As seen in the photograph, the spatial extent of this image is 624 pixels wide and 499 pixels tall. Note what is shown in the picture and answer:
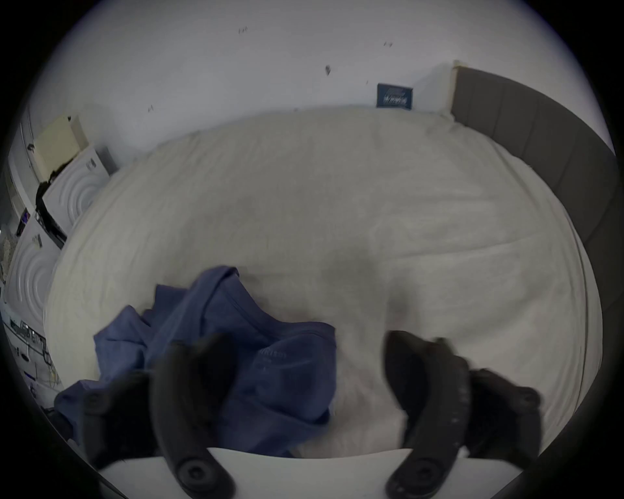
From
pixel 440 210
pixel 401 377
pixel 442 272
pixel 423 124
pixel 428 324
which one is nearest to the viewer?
pixel 401 377

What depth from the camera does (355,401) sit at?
10.4 centimetres

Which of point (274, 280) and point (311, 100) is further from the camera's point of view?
point (311, 100)

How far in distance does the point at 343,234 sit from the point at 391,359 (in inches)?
5.43

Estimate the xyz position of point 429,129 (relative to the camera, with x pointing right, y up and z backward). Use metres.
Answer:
(0.338, 0.348, -0.386)

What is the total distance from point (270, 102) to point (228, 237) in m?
0.82

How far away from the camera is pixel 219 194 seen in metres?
0.26

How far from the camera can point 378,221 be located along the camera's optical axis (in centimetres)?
19.5

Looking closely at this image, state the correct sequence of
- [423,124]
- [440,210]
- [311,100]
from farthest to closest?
1. [311,100]
2. [423,124]
3. [440,210]

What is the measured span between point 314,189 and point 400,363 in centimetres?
22.2

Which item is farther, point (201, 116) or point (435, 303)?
point (201, 116)

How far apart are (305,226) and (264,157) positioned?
20.5cm

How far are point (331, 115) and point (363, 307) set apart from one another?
1.856 feet

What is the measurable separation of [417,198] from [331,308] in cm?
18.2

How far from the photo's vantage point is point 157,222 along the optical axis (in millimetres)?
243

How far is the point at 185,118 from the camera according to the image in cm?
65.9

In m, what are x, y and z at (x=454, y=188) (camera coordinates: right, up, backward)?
(0.221, 0.096, -0.221)

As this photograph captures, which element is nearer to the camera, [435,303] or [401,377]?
[401,377]

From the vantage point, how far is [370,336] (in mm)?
132

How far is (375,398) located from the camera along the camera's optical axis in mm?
103

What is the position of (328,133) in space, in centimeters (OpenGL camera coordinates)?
(3.6, 26.4, -36.4)

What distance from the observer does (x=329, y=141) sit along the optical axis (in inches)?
13.09

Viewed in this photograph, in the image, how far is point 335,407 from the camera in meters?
0.10
